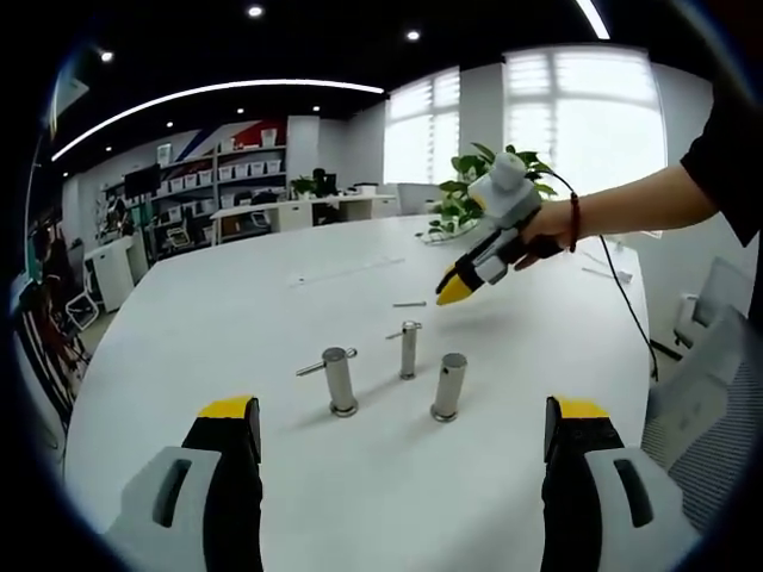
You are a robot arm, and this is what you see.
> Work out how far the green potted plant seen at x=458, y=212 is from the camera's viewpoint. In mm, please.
790
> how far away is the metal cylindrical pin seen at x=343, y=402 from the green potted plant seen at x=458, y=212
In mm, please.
731
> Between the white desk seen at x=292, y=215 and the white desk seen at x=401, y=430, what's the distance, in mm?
2930
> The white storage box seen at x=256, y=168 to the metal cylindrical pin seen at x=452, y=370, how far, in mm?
5394
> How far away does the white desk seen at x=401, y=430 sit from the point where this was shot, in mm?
190
